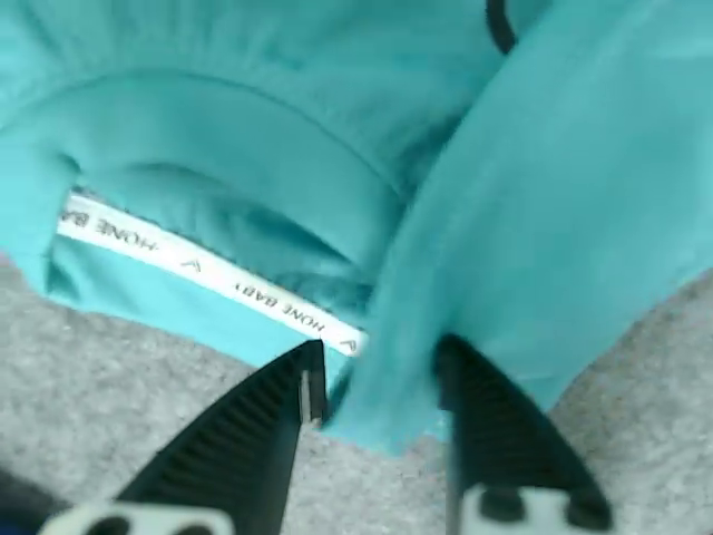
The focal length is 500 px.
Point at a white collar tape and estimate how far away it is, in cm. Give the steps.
Location: (213, 273)
Edges: (62, 210), (365, 338)
Size in pixels = sqrt((365 - 62)**2 + (338 - 210)**2) = 329 px
Actual size ~ 7.8 cm
Depth = focal length * actual size / size in pixels = 500 * 7.8 / 329 = 11.9 cm
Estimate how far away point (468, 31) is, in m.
0.110
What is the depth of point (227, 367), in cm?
15.1
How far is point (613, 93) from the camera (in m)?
0.114
